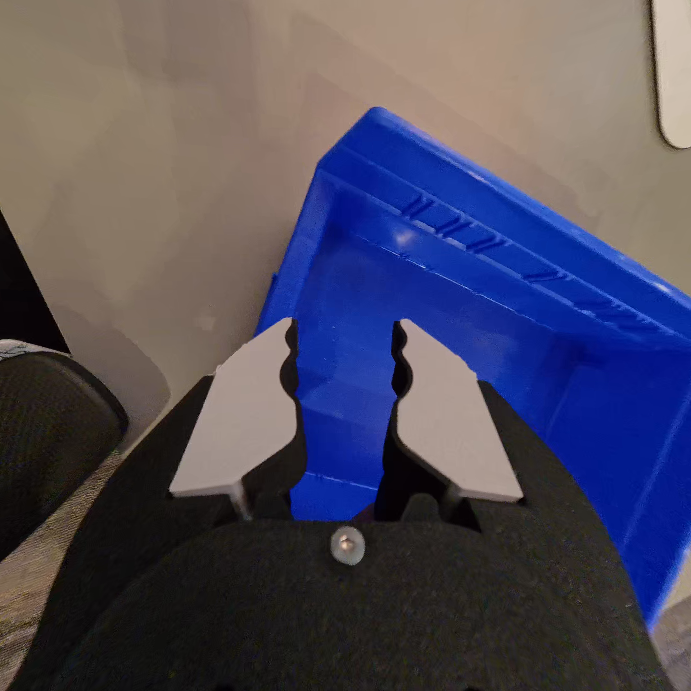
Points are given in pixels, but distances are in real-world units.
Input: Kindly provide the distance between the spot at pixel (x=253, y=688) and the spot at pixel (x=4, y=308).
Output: 26.2 cm
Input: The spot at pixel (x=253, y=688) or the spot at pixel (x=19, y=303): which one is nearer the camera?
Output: The spot at pixel (x=253, y=688)
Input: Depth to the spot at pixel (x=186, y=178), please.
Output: 18.6 cm
